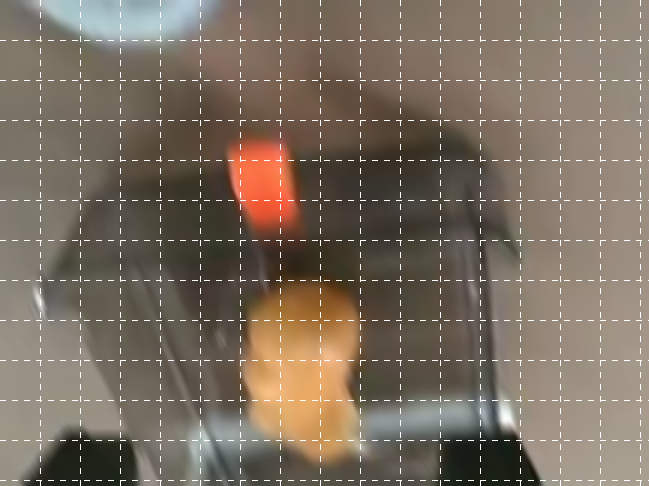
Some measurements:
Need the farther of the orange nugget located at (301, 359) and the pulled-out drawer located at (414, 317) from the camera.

pulled-out drawer

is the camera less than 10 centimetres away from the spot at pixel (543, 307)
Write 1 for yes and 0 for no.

0

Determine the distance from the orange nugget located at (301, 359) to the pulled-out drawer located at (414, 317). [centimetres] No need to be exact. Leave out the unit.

6

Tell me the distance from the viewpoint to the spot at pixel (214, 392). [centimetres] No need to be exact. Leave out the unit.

31

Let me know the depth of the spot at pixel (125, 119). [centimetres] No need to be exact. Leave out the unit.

23

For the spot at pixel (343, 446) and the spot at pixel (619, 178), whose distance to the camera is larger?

spot at pixel (343, 446)

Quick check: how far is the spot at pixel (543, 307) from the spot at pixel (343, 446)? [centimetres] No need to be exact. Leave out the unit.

8

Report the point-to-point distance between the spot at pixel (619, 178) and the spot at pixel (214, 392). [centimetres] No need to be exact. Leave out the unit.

17

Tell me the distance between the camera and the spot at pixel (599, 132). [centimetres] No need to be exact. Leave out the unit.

23

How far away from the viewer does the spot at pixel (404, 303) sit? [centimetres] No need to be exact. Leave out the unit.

27

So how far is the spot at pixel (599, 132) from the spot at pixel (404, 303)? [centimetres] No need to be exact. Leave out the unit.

9

